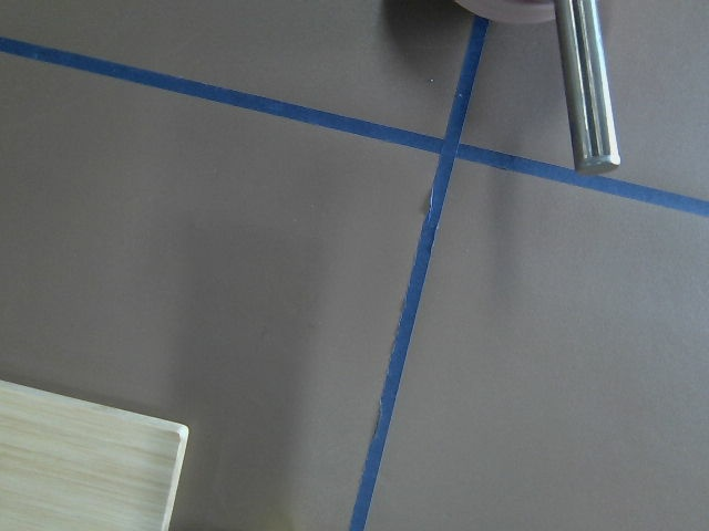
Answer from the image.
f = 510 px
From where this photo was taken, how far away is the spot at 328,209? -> 13.8 in
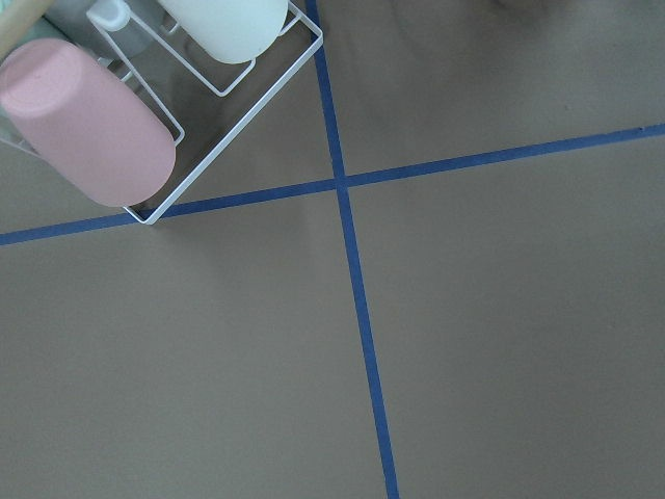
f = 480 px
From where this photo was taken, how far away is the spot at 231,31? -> 12.4 in
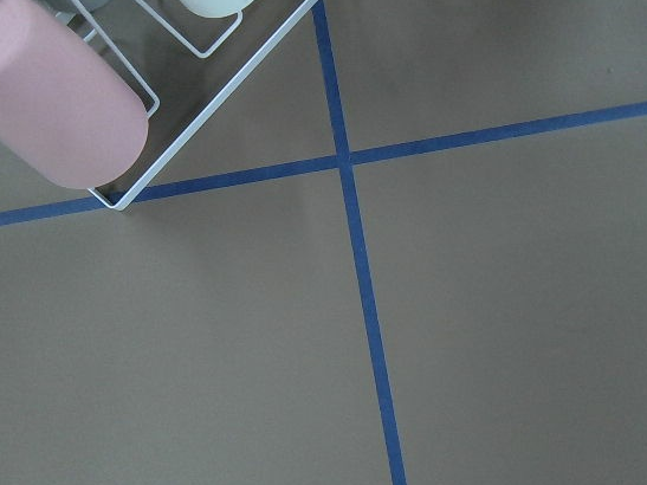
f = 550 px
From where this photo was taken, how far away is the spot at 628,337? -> 15.4 in
